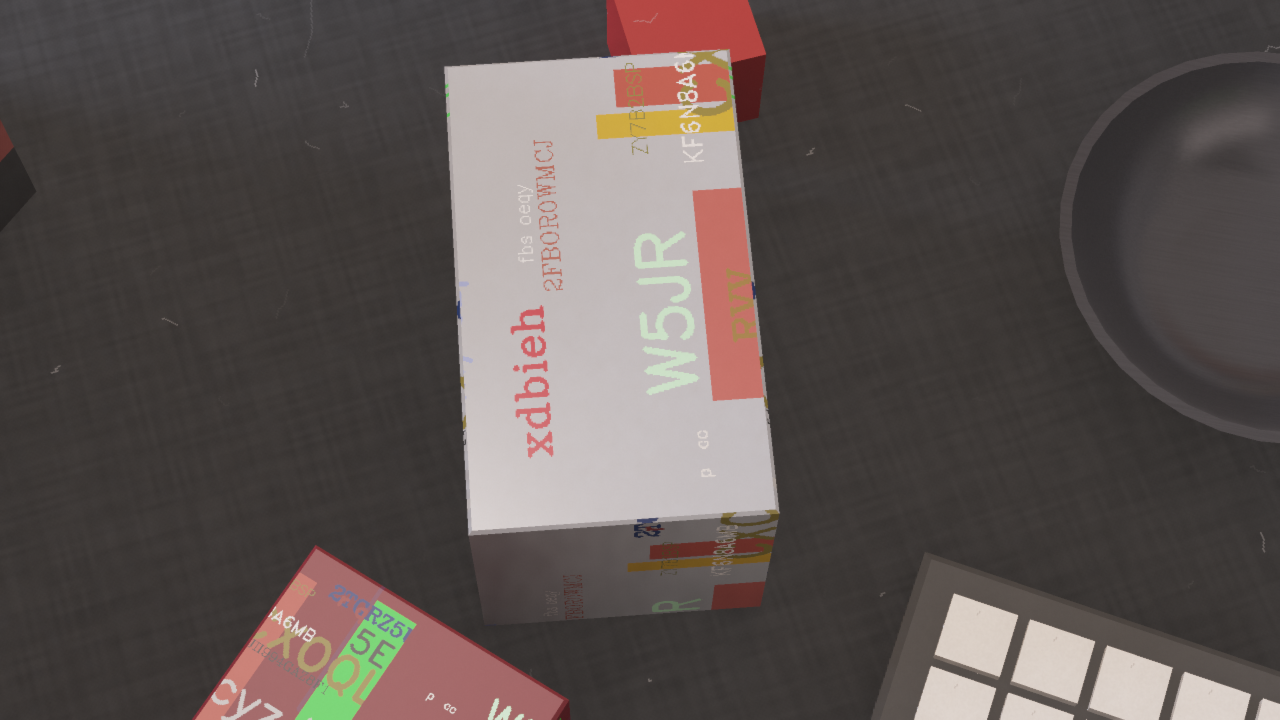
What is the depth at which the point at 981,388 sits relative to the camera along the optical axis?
0.588m

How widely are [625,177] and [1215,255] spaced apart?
169 mm

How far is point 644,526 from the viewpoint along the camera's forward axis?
50.1cm

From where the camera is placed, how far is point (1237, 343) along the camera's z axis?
589 millimetres

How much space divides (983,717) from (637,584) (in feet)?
0.285

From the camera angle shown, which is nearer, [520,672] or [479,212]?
[520,672]

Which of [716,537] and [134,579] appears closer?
[716,537]

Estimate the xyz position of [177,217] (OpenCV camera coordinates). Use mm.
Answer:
(-122, -38, 604)

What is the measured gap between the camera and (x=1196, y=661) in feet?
1.791

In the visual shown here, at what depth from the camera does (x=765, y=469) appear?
503mm

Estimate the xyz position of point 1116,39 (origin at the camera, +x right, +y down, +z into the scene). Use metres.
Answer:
(0.131, -0.088, 0.629)

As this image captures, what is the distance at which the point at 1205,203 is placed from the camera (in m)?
0.605

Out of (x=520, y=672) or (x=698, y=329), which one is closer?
(x=520, y=672)

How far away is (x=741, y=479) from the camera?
502 mm

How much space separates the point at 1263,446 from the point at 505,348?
0.203m

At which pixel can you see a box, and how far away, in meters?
[608, 338], 0.515 meters

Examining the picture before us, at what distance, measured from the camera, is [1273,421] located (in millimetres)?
569

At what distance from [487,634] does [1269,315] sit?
0.714 ft
